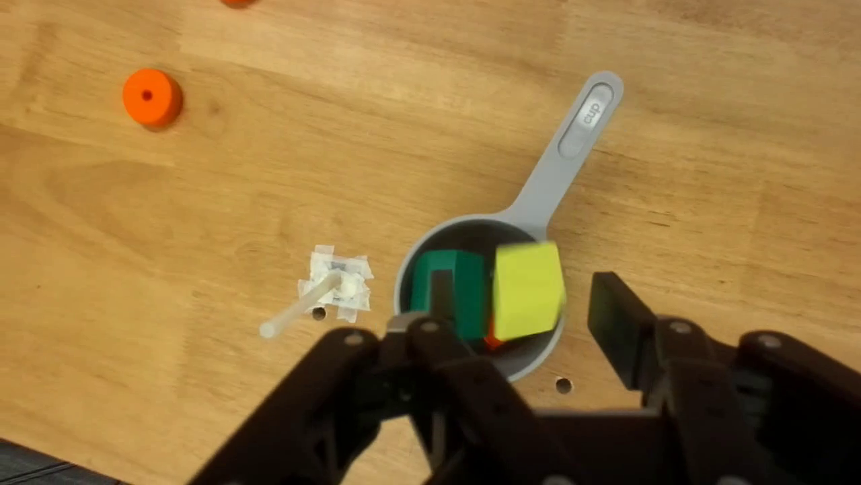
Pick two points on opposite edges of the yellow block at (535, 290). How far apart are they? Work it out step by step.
True size ≈ 2.9 cm
Opposite edges: (492, 294), (564, 289)
Size in the image = √((564 − 492)² + (294 − 289)²) = 72 px
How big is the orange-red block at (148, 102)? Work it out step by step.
True size ≈ 3.8 cm
Opposite edges: (134, 120), (170, 76)
Size in the image = √((170 − 134)² + (120 − 76)²) = 57 px
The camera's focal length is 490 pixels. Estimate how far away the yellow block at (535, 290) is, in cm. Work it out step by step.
Distance from the camera = focal length × true size / size in the image = 490 × 2.9 / 72 = 19.7 cm
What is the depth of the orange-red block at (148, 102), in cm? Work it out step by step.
Distance from the camera = focal length × true size / size in the image = 490 × 3.8 / 57 = 32.7 cm
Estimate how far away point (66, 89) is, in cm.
34.1
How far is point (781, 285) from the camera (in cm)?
28.1
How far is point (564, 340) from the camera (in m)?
0.298
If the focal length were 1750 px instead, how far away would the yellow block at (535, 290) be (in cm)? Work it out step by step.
Distance from the camera = focal length × true size / size in the image = 1750 × 2.9 / 72 = 70.5 cm
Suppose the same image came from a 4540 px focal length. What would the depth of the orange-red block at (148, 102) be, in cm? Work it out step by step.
Distance from the camera = focal length × true size / size in the image = 4540 × 3.8 / 57 = 302.7 cm
